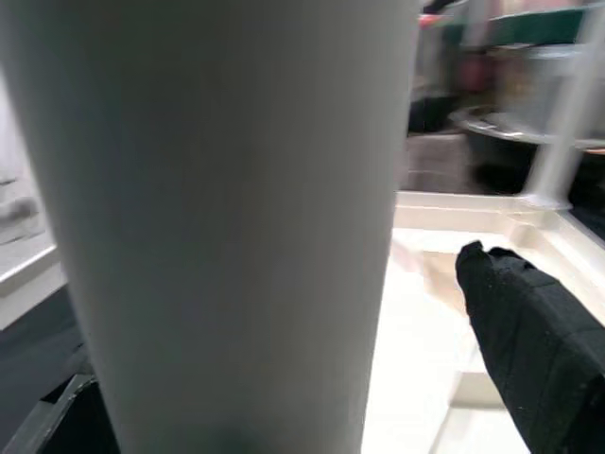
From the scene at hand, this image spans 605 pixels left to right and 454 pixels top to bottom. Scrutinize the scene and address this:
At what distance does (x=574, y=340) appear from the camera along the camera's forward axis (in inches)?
2.40

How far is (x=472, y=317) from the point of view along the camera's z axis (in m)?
0.09

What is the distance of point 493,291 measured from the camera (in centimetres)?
8.2

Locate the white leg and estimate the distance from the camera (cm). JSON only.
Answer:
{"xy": [226, 208], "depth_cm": 4.6}

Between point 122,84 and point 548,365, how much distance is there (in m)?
0.08

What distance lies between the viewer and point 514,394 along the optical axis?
0.07 metres

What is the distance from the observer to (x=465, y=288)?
0.313ft

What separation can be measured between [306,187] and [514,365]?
0.193ft

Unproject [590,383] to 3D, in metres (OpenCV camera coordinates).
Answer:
(0.043, 0.025, 0.057)

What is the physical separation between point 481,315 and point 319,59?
71 mm

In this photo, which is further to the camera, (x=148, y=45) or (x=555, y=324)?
(x=555, y=324)

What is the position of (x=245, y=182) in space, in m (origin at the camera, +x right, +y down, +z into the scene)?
(-0.007, -0.005, 0.046)

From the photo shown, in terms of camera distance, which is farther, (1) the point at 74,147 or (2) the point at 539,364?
(2) the point at 539,364

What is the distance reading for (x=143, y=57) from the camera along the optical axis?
41 millimetres

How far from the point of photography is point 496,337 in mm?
81

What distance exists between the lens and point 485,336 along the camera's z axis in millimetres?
86
